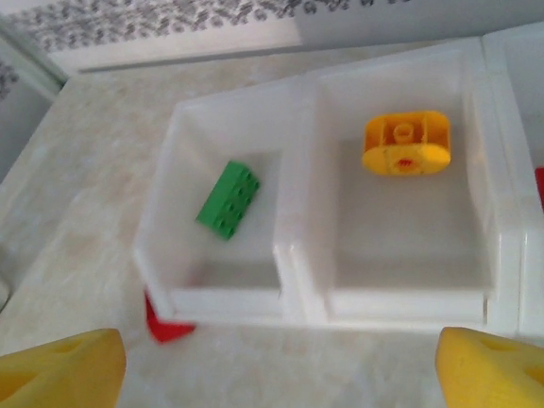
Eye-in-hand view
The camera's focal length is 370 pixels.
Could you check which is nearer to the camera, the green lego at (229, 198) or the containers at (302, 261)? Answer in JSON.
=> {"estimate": "containers"}
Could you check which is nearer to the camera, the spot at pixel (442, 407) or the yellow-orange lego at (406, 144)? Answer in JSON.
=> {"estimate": "spot at pixel (442, 407)"}
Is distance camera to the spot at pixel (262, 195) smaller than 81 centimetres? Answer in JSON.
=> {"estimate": true}
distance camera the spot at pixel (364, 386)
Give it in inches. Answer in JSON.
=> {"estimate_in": 9.5}
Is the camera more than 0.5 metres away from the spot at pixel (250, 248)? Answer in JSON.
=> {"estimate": false}
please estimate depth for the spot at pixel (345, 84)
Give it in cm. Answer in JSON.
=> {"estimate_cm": 27.6}
